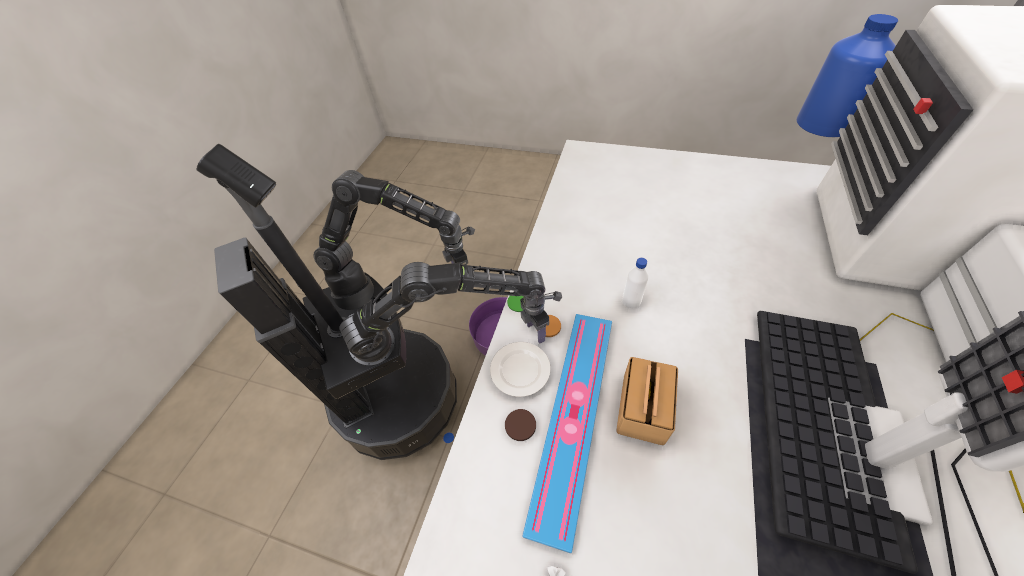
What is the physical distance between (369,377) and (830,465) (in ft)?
4.595

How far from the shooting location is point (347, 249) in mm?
1523

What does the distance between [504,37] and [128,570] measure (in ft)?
11.370

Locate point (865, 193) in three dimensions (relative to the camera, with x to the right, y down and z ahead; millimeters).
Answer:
(1150, -307, 1328)

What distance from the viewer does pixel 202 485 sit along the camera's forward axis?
6.295 ft

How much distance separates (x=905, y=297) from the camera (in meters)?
1.430

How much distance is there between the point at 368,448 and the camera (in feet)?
5.768

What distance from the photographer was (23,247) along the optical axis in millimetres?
1592

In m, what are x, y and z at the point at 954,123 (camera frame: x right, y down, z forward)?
(1.128, -0.419, 1.041)

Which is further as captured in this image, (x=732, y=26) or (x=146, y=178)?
(x=732, y=26)

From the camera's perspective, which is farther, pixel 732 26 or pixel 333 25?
pixel 333 25

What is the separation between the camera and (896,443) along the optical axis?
999 millimetres

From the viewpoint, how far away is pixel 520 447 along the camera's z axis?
120.3 cm

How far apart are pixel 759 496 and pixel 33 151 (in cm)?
276.1

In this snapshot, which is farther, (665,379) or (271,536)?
(271,536)

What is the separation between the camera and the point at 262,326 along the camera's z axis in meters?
1.224

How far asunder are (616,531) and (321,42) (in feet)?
10.915

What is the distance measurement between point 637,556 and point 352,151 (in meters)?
3.345

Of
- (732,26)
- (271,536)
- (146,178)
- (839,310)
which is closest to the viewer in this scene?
(839,310)

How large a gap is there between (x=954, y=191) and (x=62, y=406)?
3390mm

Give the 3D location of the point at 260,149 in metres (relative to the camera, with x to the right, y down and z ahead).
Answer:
(-1.551, -0.854, 2.518)

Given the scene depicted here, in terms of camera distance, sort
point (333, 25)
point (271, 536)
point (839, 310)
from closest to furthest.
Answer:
point (839, 310) < point (271, 536) < point (333, 25)

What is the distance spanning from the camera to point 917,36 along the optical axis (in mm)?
1270
